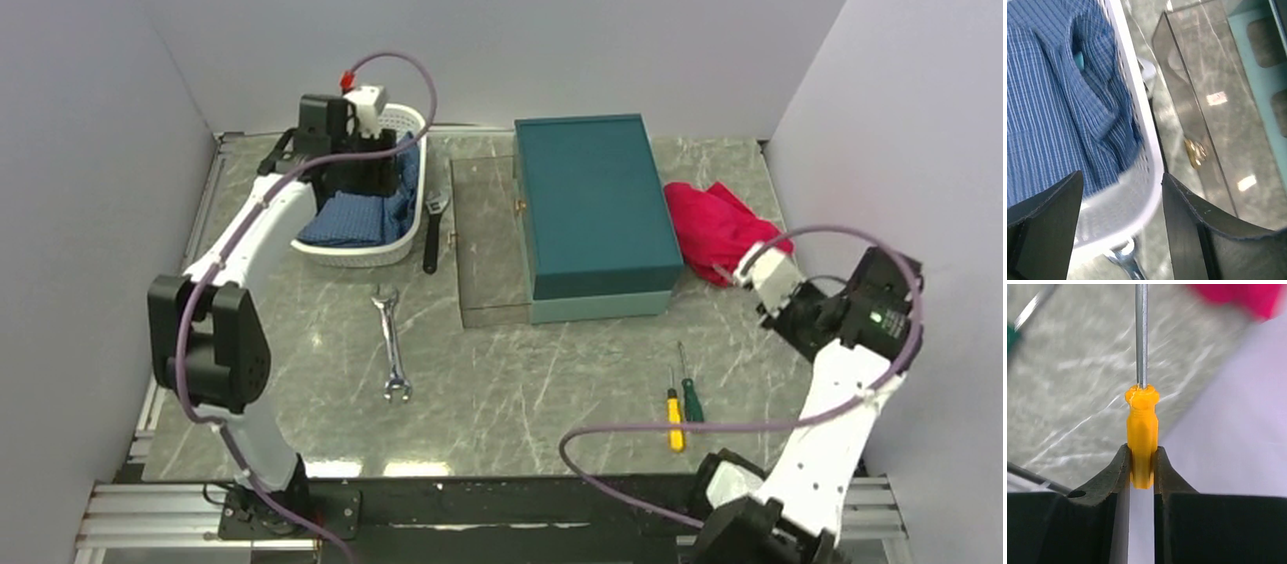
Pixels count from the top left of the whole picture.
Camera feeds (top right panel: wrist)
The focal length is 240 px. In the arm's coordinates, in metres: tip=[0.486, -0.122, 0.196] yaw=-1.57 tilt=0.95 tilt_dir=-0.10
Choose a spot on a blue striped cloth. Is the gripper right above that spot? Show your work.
Blue striped cloth: pixel (1015, 105)
Spot straight below the gripper: (1112, 172)
Error right in the image ≈ -0.107 m
Error up in the image ≈ 0.073 m
Image right, in the arm's axes = (cos(yaw), sin(yaw)) = (cos(-1.57), sin(-1.57)) = (0.001, -1.000)
Image up, in the arm's axes = (-sin(yaw), cos(yaw)) = (1.000, 0.001)
Move = error right × image right + error up × image up = -0.107 × (0.001, -1.000) + 0.073 × (1.000, 0.001) = (0.073, 0.107) m
New position = tip + move = (0.486, -0.122) + (0.073, 0.107) = (0.559, -0.015) m
Distance to move = √(0.073² + 0.107²) = 0.130 m
Lined up (within 0.02 m)? 0.130 ≥ 0.02, so no
